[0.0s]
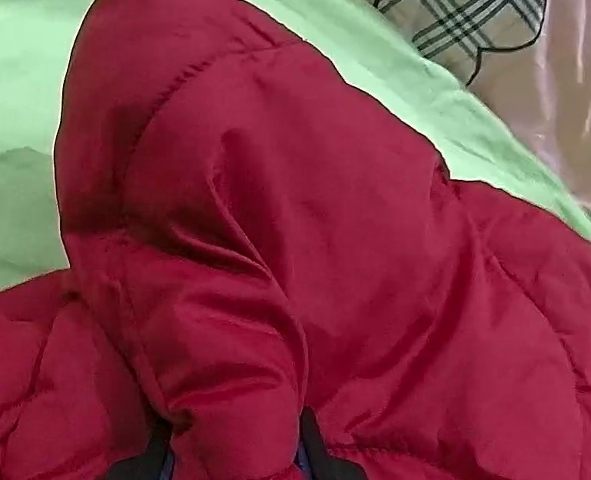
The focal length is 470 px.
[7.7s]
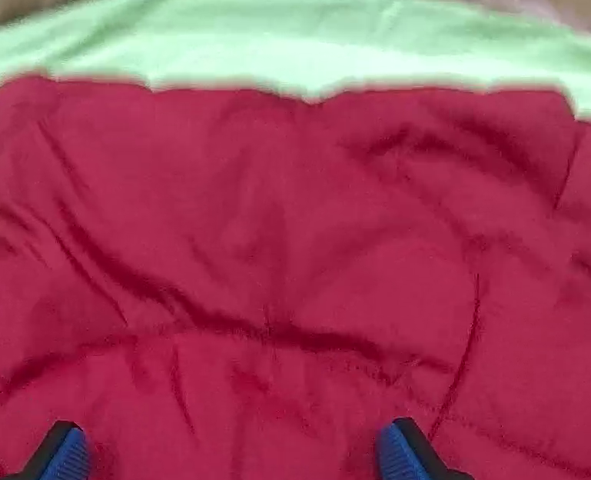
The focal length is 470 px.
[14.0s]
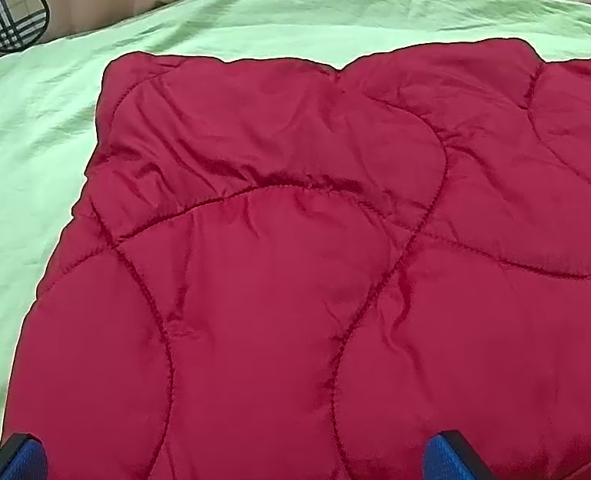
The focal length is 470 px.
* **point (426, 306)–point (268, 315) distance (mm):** 65
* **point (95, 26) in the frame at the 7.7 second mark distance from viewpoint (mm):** 413
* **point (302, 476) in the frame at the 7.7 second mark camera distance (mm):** 112
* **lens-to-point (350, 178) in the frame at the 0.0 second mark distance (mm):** 131
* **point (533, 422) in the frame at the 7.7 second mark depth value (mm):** 127
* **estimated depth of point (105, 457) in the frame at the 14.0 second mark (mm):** 161
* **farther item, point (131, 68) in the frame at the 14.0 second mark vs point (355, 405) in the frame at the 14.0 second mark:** point (131, 68) in the frame at the 14.0 second mark
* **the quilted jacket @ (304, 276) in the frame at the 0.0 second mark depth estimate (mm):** 118
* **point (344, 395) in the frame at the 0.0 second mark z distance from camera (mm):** 123
